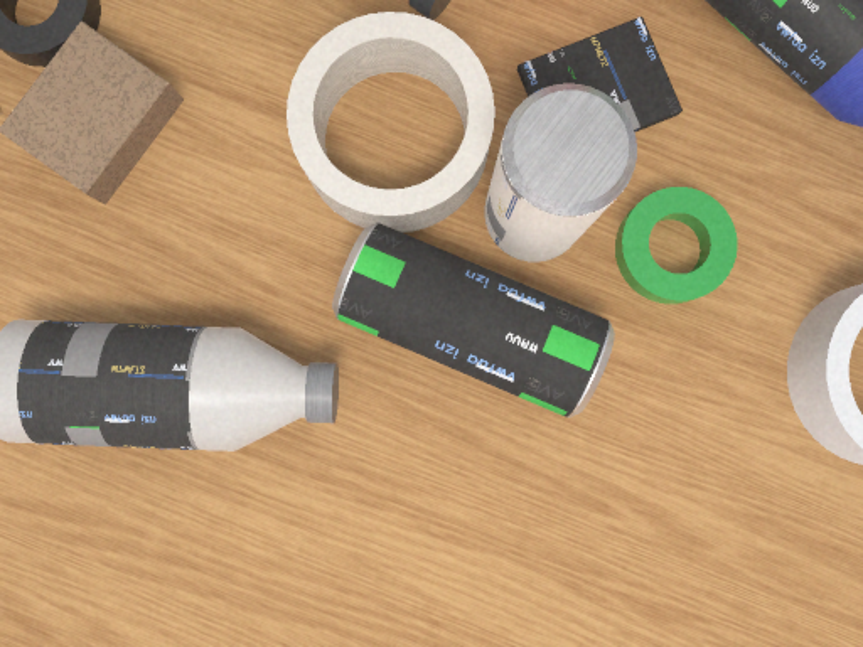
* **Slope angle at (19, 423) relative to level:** 42°
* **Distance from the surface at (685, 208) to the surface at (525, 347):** 11.9 cm
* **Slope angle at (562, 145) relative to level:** 0°
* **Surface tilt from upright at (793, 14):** 43°
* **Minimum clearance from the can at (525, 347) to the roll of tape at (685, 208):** 2.7 cm
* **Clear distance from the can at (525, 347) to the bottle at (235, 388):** 2.0 cm
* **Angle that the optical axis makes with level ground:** 86°
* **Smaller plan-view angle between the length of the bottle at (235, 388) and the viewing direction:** 84°
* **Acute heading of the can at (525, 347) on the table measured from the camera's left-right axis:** 23°
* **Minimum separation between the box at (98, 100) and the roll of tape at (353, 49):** 6.6 cm
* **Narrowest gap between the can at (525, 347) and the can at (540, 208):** 1.5 cm
